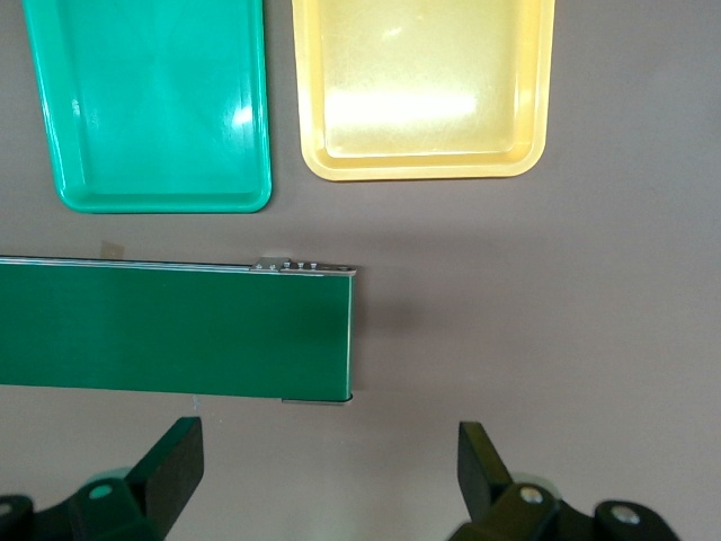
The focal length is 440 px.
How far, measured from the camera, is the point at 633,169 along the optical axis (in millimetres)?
496

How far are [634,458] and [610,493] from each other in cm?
6.3

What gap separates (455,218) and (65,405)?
0.585 m

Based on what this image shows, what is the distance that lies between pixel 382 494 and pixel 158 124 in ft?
1.860

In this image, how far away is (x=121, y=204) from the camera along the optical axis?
50.7 cm

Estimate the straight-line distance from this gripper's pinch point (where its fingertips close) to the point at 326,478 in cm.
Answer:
50.8

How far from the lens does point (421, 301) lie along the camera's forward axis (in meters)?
0.544

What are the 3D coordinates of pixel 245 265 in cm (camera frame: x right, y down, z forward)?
(-14.3, -0.8, 52.8)

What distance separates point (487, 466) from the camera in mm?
118

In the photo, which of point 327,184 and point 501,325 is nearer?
point 327,184

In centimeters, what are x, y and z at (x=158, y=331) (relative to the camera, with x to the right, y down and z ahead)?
(-23.2, 6.7, 49.0)

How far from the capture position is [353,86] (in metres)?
0.485

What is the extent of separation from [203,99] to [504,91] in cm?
33.9

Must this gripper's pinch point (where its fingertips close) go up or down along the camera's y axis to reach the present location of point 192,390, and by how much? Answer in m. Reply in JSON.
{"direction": "down", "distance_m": 0.078}

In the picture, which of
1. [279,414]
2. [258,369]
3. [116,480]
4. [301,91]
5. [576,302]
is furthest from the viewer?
[279,414]

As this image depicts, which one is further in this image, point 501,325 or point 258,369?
point 501,325

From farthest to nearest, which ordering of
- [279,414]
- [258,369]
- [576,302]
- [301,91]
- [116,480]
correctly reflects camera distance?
[279,414] → [576,302] → [258,369] → [301,91] → [116,480]

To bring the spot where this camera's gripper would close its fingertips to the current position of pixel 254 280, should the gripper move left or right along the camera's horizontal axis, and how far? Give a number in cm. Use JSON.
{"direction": "left", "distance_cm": 10.8}

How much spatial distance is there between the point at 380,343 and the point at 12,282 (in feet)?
1.400

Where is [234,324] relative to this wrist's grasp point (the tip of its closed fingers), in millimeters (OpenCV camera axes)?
(-132, -2, 322)

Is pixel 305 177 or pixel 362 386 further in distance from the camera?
pixel 362 386

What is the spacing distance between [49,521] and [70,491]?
2.280ft

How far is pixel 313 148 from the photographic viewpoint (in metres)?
0.482

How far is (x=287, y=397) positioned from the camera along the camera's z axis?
505 mm

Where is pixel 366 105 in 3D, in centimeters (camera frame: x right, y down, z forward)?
(0.4, -18.8, 48.9)

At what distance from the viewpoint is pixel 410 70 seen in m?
0.478

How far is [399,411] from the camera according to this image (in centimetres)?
58.3
